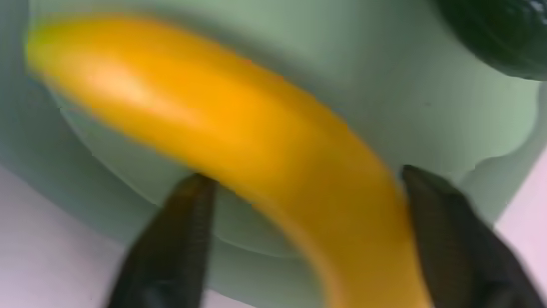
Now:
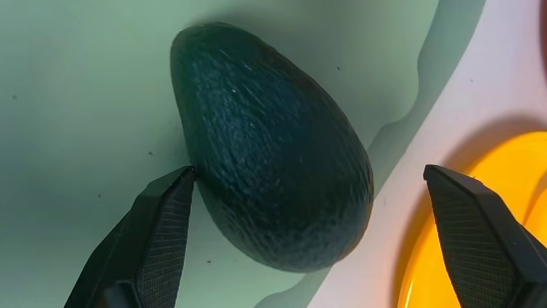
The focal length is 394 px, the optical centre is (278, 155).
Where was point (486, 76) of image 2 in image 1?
out of view
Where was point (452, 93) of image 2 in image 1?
out of view
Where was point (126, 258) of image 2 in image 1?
on the gripper
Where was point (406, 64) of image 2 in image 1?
out of view
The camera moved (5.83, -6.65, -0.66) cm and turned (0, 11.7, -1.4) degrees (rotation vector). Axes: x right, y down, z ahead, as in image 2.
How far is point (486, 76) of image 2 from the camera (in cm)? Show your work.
In image 1: out of view, so can't triangulate
Depth by eye: about 21.7 cm
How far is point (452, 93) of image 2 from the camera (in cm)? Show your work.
In image 1: out of view, so can't triangulate
Depth by eye: about 20.9 cm
